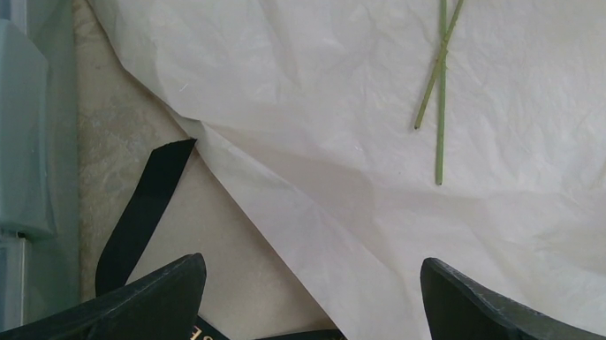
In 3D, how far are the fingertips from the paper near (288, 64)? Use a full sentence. The gap between the jaw tips and the paper near (288, 64) is about 23.5 cm.
